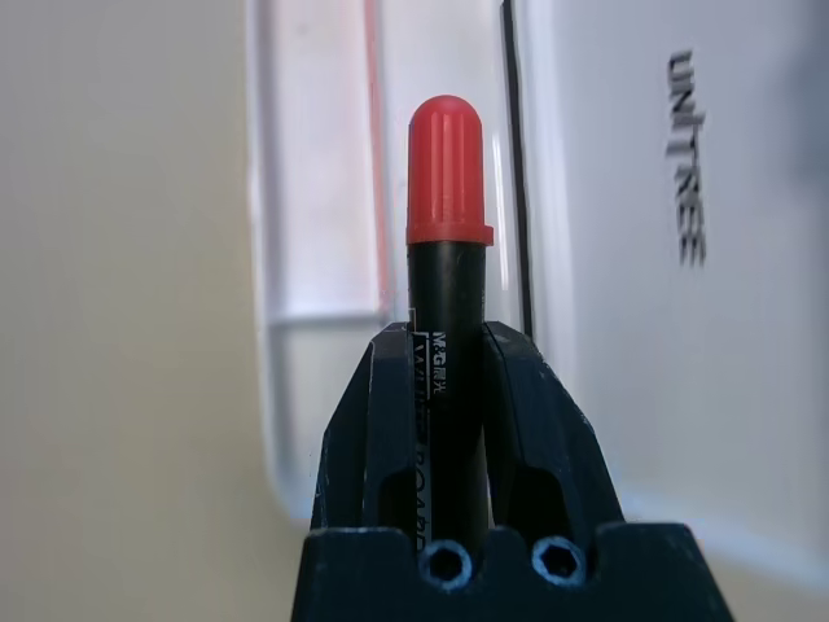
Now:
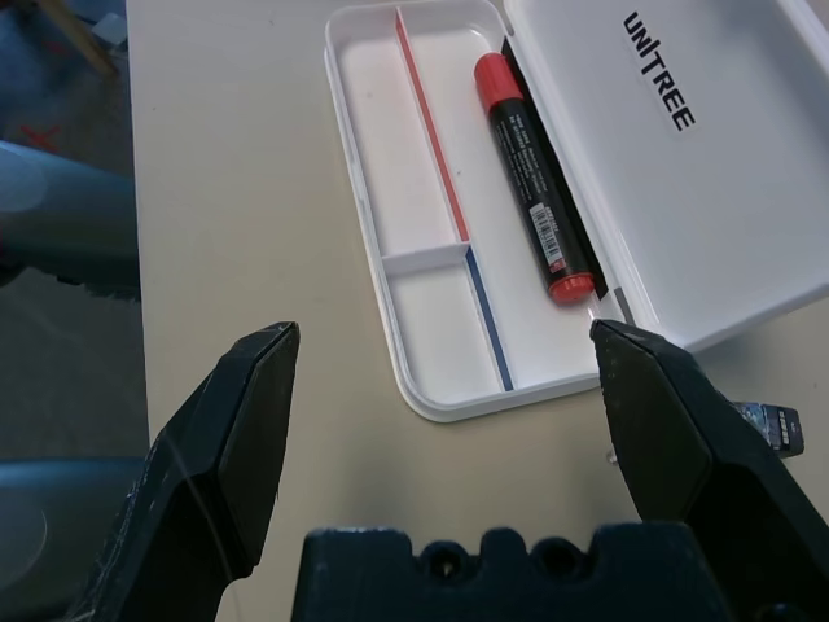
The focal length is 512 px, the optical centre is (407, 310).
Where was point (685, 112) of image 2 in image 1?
[699, 238]
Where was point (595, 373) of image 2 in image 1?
hidden
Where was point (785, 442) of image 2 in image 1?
hidden
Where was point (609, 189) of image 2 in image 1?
[577, 275]
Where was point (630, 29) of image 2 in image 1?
[674, 75]
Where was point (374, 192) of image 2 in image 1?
[281, 199]
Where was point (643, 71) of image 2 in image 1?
[668, 152]
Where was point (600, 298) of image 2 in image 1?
hidden
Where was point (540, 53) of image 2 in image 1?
[550, 32]
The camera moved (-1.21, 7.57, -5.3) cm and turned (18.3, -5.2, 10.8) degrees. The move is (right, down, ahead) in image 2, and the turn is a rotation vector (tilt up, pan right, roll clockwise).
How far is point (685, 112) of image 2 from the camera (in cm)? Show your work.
Same point in image 1: (699, 238)
Lens distortion: small
Corrected for the turn = (699, 238) rotated by (-18.3, 5.2, -10.8) degrees = (756, 342)
Shift in y = 342 − 112 = 230 px
Pixels from centre = 342 − 310 = 32 px
Depth = (focal length × move down − pixels from centre × move ahead) ÷ shift = (512 × 7.57 − 32 × (-5.3)) ÷ 230 = (3875.84 − (-169.6)) ÷ 230 = 4045.44 ÷ 230 = 17.6 cm
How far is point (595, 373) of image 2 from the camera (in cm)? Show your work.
Same point in image 1: hidden, so can't triangulate
Depth ≈ 18.8 cm
